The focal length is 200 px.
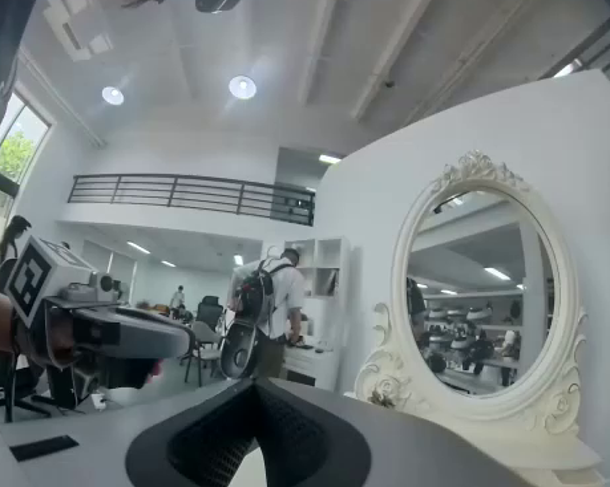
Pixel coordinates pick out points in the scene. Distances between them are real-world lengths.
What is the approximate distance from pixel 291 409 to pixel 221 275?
5201 mm

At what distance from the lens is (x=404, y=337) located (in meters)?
0.494

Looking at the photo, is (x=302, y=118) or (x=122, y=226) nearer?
(x=122, y=226)

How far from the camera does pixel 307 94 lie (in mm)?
4290

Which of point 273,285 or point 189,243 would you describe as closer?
point 273,285

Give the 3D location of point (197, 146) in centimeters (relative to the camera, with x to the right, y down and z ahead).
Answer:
(-230.3, -227.7, 397.2)

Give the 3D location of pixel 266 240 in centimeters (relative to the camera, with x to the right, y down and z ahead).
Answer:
(-71.6, -5.9, 373.3)

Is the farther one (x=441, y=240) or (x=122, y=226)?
(x=122, y=226)

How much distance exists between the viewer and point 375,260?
2.002 m

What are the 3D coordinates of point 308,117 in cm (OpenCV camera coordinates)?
(18.2, -299.6, 454.5)

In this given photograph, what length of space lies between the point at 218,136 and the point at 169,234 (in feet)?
8.355

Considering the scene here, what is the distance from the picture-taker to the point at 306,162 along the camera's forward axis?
190.56 inches

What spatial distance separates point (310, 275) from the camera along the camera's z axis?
7.120 ft

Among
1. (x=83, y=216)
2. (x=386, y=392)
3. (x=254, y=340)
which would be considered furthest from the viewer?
(x=83, y=216)

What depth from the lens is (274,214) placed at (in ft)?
13.402

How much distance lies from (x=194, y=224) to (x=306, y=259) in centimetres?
250.1

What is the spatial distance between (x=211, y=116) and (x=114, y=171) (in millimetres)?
2594

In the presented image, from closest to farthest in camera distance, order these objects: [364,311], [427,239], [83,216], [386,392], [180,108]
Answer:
1. [386,392]
2. [427,239]
3. [364,311]
4. [83,216]
5. [180,108]

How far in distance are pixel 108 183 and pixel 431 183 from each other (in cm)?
550.6

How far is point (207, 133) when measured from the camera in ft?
13.582

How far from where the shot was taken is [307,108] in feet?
14.742

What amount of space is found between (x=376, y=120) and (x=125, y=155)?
6.144m

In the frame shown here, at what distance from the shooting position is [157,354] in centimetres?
11.8
